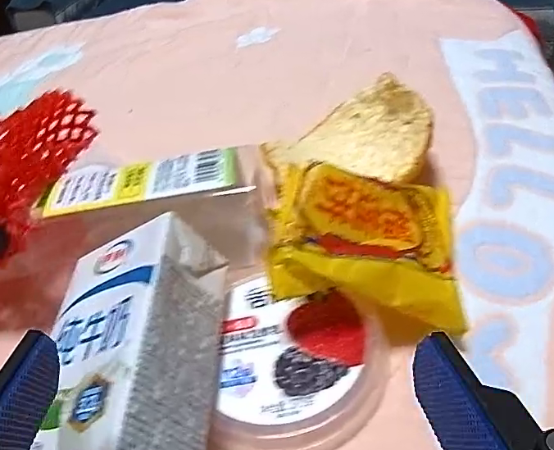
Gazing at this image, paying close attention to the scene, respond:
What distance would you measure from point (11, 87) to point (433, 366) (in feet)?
1.798

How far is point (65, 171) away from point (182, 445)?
6.43 inches

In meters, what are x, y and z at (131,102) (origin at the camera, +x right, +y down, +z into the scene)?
(-0.125, -0.106, 0.416)

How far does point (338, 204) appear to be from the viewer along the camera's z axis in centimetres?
20.7

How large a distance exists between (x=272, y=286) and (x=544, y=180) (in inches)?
7.62

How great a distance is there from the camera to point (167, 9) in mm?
566

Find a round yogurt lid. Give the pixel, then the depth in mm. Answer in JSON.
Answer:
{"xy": [297, 370], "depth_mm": 198}

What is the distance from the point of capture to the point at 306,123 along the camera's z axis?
0.350 metres

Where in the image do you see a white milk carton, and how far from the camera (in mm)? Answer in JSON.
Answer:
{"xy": [142, 353], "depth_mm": 160}

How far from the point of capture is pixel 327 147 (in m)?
0.302

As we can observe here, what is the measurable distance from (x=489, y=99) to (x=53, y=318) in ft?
1.080

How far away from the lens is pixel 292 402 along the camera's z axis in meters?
0.188

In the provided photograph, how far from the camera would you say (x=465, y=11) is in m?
0.455

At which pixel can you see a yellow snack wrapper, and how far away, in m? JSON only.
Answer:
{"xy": [371, 238], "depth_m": 0.212}

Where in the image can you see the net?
[19,156]

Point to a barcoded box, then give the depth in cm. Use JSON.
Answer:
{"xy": [150, 185], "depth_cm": 23.6}

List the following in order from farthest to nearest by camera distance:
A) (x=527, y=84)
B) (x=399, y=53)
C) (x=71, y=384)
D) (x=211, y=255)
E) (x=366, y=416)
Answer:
(x=399, y=53) → (x=527, y=84) → (x=211, y=255) → (x=366, y=416) → (x=71, y=384)

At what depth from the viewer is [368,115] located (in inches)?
12.13

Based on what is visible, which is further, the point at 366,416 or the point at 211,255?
the point at 211,255

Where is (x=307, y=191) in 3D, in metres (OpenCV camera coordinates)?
(0.012, -0.013, 0.202)

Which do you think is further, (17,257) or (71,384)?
(17,257)

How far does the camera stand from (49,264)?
248 mm
